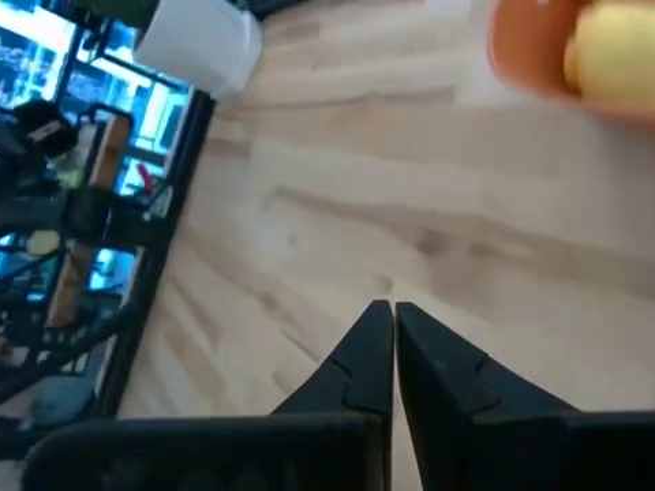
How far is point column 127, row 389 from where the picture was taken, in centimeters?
76.5 centimeters
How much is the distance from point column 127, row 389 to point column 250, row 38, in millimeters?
592 millimeters
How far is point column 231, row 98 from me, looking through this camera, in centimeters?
67.4 centimeters
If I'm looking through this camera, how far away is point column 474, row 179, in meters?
0.282 meters
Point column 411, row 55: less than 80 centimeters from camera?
yes
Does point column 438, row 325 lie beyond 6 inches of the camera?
no
